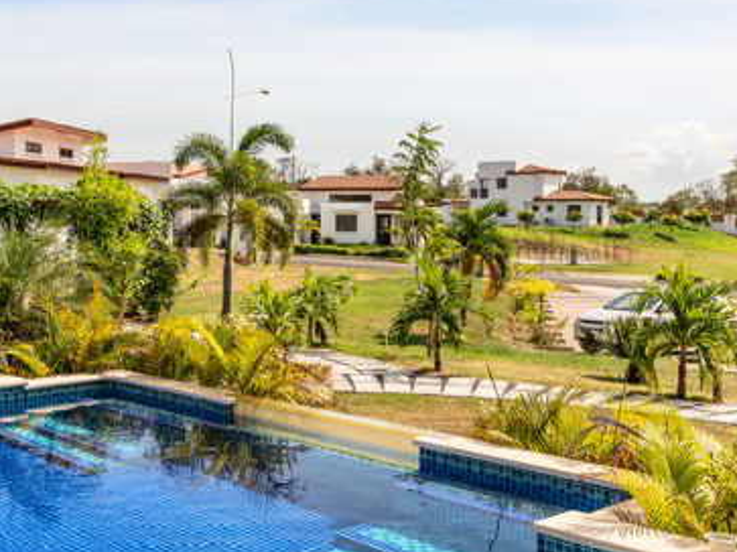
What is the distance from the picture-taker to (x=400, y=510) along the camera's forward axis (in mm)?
6884

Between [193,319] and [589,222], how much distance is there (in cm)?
5769

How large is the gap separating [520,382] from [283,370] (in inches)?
129

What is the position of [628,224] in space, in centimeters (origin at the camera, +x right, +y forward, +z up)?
(1791, 6734, 369)

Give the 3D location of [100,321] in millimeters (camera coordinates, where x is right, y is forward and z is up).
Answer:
(-3343, 11162, -579)

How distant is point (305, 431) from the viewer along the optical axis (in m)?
8.92

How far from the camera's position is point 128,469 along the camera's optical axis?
7613 mm

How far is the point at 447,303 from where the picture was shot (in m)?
12.7

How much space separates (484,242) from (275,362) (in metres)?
7.49

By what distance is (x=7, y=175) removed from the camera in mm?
30973

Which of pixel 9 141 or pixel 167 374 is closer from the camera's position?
pixel 167 374

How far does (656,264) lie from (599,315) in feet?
95.4

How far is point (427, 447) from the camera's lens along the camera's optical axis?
768 centimetres

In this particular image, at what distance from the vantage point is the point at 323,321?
15649 mm

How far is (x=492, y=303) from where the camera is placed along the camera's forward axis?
24271 mm

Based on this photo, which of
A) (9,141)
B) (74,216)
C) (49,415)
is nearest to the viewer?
(49,415)

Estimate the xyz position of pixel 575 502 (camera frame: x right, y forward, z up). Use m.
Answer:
(1.46, 6.93, -1.62)

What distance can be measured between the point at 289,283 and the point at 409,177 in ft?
28.7

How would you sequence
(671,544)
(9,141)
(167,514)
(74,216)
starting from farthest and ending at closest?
(9,141) > (74,216) > (167,514) > (671,544)

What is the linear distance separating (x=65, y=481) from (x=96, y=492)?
1.31ft

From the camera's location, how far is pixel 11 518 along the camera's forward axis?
628cm

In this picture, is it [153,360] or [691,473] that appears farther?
[153,360]

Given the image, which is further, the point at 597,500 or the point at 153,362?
the point at 153,362
